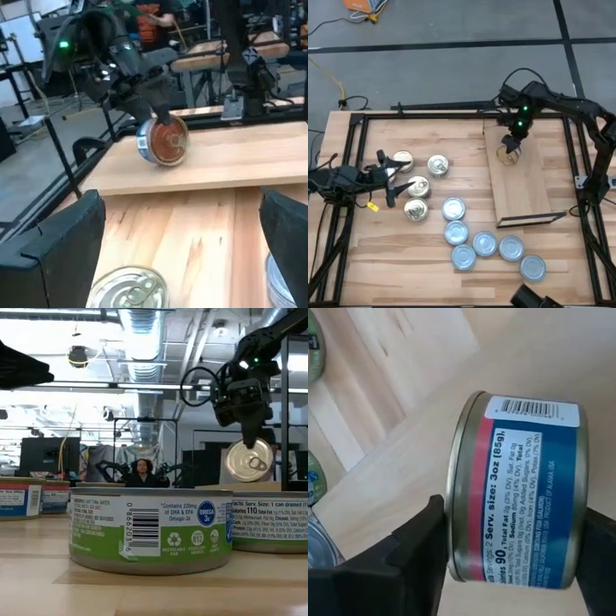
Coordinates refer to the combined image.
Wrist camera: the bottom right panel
* **the tilted tin near [516, 493] camera distance (metres):** 0.083
* **the tilted tin near [516, 493] aperture needed (metres):** 0.043
* **true length of the tilted tin near [516, 493] (metres):** 0.066
